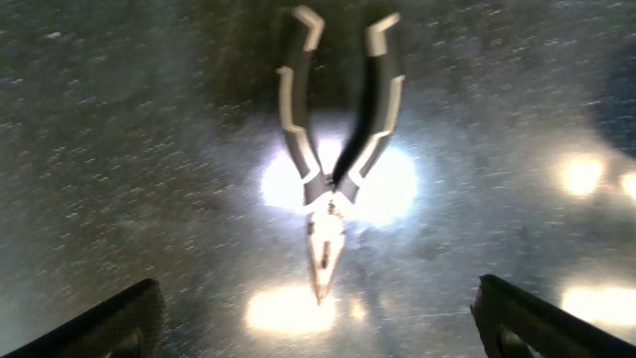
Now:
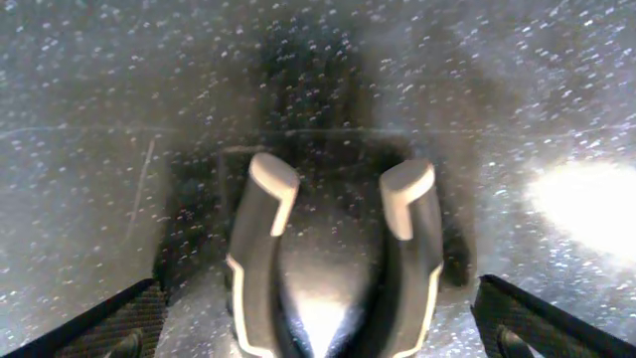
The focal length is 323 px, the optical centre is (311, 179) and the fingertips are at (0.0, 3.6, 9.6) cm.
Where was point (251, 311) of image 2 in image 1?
[295, 100]
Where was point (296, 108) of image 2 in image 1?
out of view
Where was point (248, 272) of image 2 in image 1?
[295, 72]
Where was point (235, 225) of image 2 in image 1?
[285, 48]
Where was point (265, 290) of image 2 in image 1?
[302, 88]
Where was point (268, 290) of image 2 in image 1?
[304, 88]
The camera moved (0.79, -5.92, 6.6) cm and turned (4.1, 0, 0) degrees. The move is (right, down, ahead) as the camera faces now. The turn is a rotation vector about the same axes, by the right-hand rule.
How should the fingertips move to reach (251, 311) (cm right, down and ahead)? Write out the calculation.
In image 1: (295, 100)
Lens distortion: small
Without the rotation = (295, 100) rotated by (-4.1, 0, 0) degrees = (295, 124)
Shift in y = 124 - 311 = -187 px
Pixels from centre = 124 - 179 = -55 px
Depth = (focal length * move down - pixels from centre * move ahead) / shift = (323 * (-5.92) - (-55) * 6.6) / (-187) = (-1912.16 - (-363)) / (-187) = -1549.16 / (-187) = 8.3 cm
Right of the camera = (x - centre x) * depth / focal length = (251 - 311) * 8.3 / 323 = -1.5 cm
Down from the camera = (y - centre y) * depth / focal length = (311 - 179) * 8.3 / 323 = 3.4 cm
Offset = (right, down, depth) - fingertips = (-1.5, 3.4, 8.3) - (0.0, 3.6, 9.6) = (-1.5, -0.2, -1.3) cm
Would closing now pinch that exact spot? yes
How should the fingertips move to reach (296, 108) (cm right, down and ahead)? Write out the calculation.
In image 1: out of view, so can't triangulate
Depth by eye ~ 8.2 cm
Right of the camera = (x - centre x) * depth / focal length = (296 - 311) * 8.2 / 323 = -0.4 cm
Down from the camera = (y - centre y) * depth / focal length = (108 - 179) * 8.2 / 323 = -1.8 cm
Offset = (right, down, depth) - fingertips = (-0.4, -1.8, 8.2) - (0.0, 3.6, 9.6) = (-0.4, -5.4, -1.4) cm
Would closing now pinch that exact spot? no
